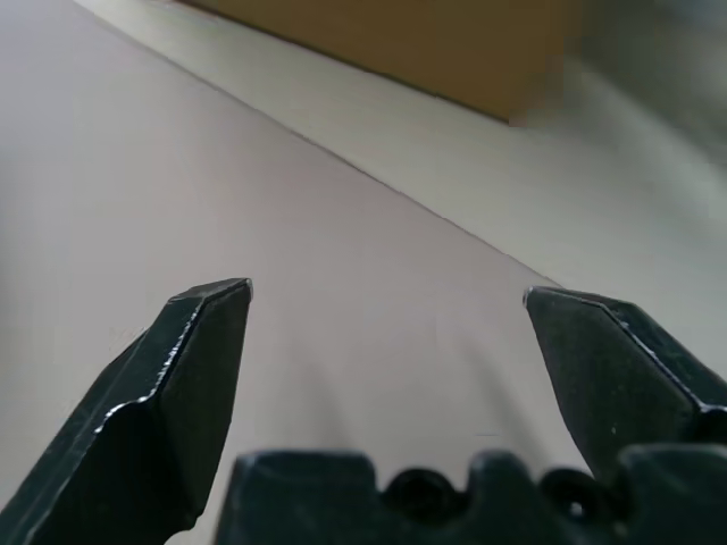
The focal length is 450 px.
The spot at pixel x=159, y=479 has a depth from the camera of 6.2 cm.
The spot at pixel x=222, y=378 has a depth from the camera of 7.9 cm.
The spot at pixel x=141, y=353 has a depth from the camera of 6.3 cm.
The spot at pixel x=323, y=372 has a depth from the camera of 15.9 cm.
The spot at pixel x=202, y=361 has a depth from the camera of 7.0 cm.
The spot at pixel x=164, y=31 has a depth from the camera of 31.4 cm.
